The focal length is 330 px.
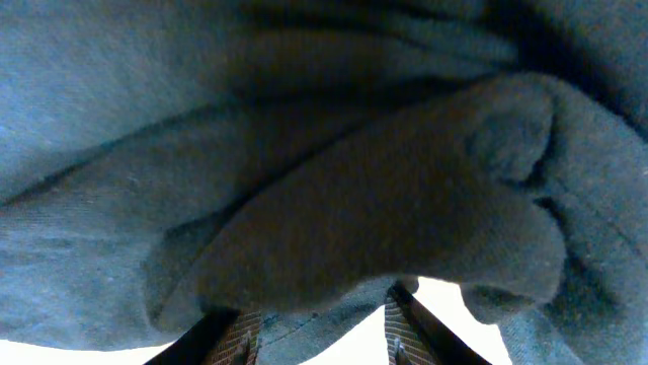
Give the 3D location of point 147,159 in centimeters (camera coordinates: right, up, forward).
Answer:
(-4.0, 0.5, 7.4)

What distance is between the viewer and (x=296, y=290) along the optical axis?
0.070 m

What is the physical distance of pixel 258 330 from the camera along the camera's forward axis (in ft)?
0.316

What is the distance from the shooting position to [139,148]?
0.074 m

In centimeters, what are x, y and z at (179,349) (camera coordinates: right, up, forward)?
(-2.6, -2.9, 5.8)

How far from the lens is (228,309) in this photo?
74 millimetres

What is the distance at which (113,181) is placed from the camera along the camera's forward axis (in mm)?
75

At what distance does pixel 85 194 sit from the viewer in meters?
0.075

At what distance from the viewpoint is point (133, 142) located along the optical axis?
7.4 cm

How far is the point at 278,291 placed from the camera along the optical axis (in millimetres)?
71

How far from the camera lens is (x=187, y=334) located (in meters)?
0.063
